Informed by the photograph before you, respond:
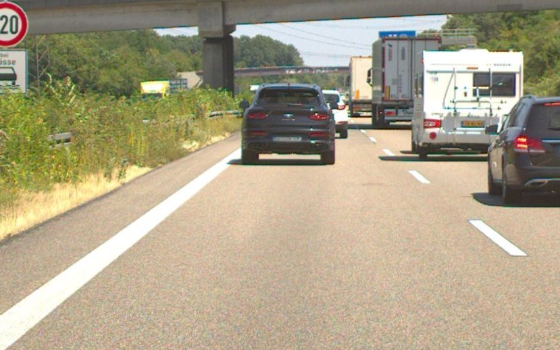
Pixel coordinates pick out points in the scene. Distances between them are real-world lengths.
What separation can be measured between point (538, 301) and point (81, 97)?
96.1 ft

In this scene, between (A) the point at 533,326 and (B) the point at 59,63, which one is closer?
(A) the point at 533,326

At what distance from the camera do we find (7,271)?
19.3 metres

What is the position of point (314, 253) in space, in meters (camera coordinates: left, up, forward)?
(-0.32, -0.73, 21.64)

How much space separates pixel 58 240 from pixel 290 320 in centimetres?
842

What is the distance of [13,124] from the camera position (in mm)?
34545

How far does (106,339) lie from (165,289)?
3.62 meters

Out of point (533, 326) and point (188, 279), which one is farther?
point (188, 279)

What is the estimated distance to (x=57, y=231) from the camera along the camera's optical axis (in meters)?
24.9

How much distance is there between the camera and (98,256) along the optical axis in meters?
21.1

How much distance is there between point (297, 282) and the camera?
18.6 m

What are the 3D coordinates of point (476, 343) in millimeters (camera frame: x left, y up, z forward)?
(-1190, -1016, 14025)

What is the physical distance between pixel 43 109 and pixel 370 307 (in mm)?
21920

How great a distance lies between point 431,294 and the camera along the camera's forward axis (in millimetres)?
17475

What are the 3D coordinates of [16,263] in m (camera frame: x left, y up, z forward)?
(2.30, -0.77, 20.30)

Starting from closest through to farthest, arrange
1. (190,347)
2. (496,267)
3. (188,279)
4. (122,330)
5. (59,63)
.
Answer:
(190,347)
(122,330)
(188,279)
(496,267)
(59,63)

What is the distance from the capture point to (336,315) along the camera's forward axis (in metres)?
15.9

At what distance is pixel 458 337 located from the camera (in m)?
14.4

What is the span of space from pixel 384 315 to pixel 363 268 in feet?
13.4

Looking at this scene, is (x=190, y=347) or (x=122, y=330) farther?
(x=122, y=330)

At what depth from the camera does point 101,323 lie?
49.8ft

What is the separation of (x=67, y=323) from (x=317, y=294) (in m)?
2.80

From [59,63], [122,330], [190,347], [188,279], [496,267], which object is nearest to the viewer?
[190,347]
